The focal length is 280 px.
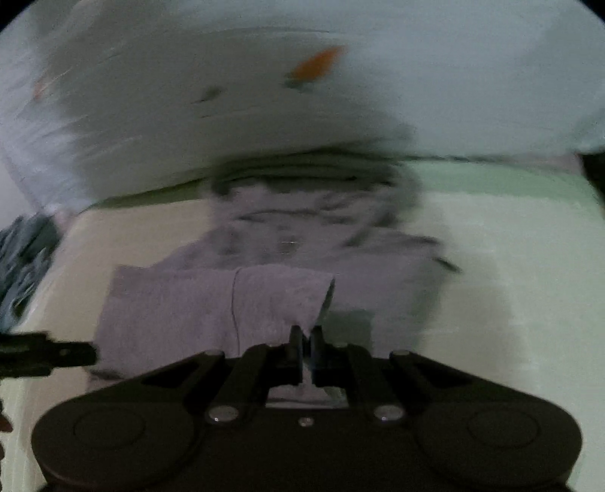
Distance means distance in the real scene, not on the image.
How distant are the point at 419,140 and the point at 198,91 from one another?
276mm

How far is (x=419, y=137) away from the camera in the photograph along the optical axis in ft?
1.02

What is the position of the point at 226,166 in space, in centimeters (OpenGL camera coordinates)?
(-12.1, 14.3, -38.3)

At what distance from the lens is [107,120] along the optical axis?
29.2 centimetres

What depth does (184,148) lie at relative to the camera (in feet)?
1.13

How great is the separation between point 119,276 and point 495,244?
1.335 ft

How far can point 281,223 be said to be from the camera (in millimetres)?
325

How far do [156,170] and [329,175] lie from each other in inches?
10.92

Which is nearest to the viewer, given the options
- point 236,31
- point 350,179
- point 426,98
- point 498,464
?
point 498,464

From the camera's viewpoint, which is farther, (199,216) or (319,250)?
(199,216)

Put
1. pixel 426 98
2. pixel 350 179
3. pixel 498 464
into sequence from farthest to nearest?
pixel 350 179
pixel 426 98
pixel 498 464

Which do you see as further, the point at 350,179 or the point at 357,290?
the point at 350,179

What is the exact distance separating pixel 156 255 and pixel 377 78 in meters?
0.35

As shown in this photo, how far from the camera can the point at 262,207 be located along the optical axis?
0.33 m

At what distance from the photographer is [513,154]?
325mm

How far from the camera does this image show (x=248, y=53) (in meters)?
0.22

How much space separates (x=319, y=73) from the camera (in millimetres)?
239

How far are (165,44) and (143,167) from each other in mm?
230

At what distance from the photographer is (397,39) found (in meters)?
0.20

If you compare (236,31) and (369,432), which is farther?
(236,31)

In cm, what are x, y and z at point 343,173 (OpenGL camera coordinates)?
(4.5, 12.1, -36.2)

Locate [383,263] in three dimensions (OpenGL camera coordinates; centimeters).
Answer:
(6.4, 0.1, -23.9)

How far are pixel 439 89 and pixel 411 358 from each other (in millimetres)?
292
